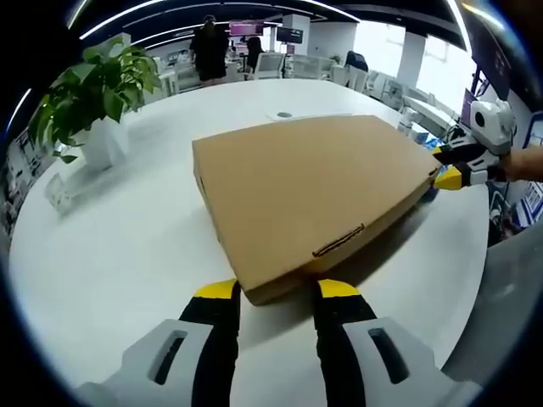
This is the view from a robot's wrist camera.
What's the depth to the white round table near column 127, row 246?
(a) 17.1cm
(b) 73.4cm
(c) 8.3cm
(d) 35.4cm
a
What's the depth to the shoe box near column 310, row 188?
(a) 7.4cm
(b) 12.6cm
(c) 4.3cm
b
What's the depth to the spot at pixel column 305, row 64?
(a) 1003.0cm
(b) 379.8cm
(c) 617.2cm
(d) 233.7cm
d
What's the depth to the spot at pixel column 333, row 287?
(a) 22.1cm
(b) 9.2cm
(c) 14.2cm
b
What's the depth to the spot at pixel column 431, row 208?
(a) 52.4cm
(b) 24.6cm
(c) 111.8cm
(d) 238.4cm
b
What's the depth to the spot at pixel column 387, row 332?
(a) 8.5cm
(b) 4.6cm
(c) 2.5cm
b
